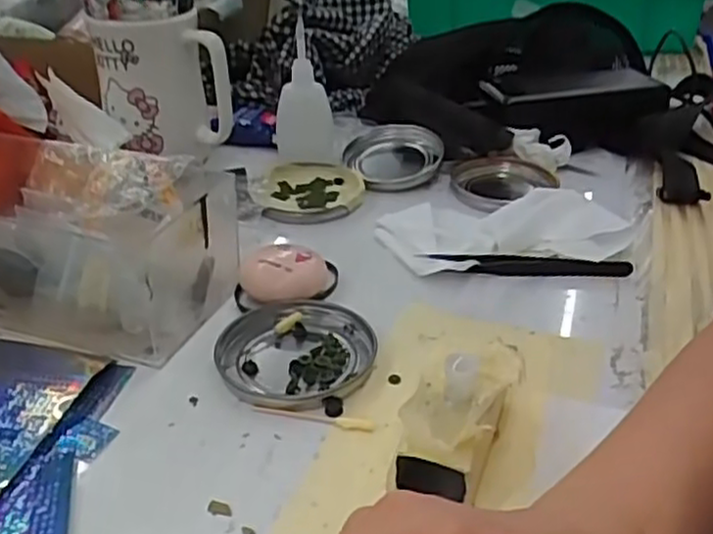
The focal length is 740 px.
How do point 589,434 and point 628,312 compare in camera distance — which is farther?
point 628,312

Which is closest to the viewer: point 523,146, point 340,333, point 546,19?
point 340,333

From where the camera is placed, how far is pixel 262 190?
542 mm

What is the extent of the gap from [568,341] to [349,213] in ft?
0.62

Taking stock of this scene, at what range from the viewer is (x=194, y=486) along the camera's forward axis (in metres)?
0.31

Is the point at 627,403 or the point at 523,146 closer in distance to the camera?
the point at 627,403

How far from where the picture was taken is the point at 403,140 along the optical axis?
0.61 metres

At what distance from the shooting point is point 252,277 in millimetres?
417

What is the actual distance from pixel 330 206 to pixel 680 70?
1.687 feet

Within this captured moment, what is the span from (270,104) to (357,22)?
4.99 inches

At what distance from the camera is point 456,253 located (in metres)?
0.46

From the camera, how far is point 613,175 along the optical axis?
0.58 meters

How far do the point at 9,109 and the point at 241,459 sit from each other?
1.013 ft

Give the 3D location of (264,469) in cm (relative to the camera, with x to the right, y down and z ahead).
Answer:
(-3.9, 8.7, 31.9)

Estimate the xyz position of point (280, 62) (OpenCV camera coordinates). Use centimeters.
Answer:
(-6.8, -18.6, 67.1)

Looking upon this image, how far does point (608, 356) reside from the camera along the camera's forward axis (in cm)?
37.8

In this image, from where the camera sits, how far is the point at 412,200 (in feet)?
1.74

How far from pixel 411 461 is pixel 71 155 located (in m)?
0.28

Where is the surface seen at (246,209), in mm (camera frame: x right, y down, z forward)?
(-75, -39, 508)

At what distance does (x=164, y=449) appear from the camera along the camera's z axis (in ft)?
1.08

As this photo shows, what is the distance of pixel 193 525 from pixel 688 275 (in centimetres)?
31.3

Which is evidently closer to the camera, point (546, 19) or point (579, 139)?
point (579, 139)

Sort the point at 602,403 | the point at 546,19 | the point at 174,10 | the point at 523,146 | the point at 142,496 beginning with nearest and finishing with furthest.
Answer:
the point at 142,496 → the point at 602,403 → the point at 174,10 → the point at 523,146 → the point at 546,19
